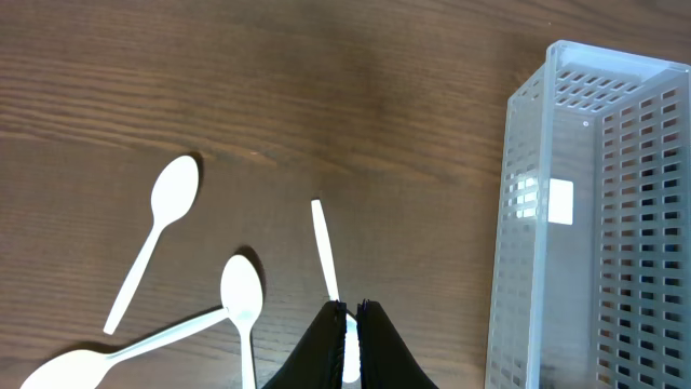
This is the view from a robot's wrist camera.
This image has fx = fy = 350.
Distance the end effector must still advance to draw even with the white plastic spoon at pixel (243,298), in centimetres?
Around 16.9 cm
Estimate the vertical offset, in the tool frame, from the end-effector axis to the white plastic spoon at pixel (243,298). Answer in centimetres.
14.8 cm down
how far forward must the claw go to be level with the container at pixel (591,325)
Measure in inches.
Around 7.0 in
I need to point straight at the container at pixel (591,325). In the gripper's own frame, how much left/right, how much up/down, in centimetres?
23.8 cm right; 19.1 cm down
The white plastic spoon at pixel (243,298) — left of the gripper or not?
Yes
